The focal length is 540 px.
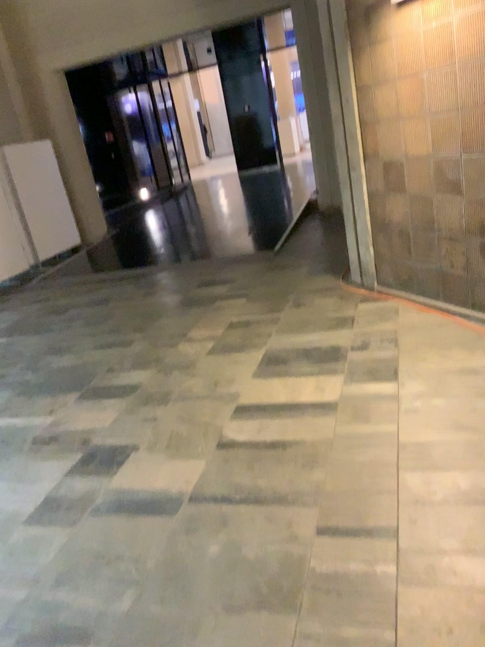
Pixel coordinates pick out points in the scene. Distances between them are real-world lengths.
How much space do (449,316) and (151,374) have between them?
2.10 metres

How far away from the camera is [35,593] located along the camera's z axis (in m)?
2.03

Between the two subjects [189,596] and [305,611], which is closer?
[305,611]

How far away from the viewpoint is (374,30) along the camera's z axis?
11.9 feet

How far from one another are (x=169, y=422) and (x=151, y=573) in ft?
3.70

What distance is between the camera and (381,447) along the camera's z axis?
2.46 meters

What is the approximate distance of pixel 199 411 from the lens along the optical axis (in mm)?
3123

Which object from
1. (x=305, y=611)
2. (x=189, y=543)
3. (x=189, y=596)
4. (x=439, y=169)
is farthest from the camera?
(x=439, y=169)

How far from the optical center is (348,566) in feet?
6.14

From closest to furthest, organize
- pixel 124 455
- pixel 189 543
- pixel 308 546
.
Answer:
pixel 308 546
pixel 189 543
pixel 124 455

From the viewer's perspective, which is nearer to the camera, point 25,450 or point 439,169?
point 25,450

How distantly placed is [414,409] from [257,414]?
825mm

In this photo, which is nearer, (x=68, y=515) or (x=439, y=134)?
(x=68, y=515)

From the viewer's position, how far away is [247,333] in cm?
415

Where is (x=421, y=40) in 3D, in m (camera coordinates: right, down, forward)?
(1.09, -1.66, 3.25)

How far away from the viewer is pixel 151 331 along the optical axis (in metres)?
4.63

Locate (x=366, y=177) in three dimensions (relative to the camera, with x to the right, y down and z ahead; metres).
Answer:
(0.96, -1.07, 4.12)

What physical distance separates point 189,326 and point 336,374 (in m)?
1.70

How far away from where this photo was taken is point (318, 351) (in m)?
3.59

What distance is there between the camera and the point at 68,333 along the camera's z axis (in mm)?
4945

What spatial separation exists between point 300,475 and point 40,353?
3006mm

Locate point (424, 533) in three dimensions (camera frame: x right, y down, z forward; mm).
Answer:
(659, 780, 1938)

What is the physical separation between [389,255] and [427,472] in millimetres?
2269
